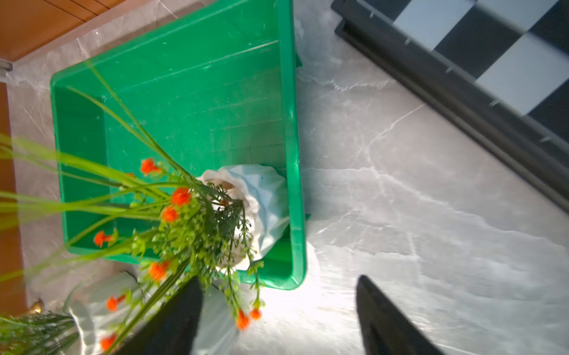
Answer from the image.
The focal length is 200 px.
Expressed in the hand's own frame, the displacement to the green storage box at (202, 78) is 0.10 metres to the left, 0.08 metres up and 0.23 metres forward.
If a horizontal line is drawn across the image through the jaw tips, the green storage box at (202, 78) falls above it.
